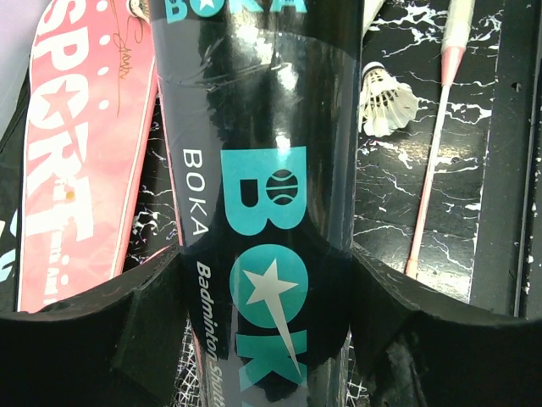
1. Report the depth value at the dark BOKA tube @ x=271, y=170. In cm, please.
9.0 centimetres
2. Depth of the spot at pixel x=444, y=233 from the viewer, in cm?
32.4 centimetres
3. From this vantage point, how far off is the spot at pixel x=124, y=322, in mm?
75 millimetres
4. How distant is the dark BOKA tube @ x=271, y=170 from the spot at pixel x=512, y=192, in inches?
13.2 inches
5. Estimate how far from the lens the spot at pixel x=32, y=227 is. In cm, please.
43.3 centimetres
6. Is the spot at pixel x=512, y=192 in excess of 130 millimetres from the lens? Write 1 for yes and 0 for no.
1
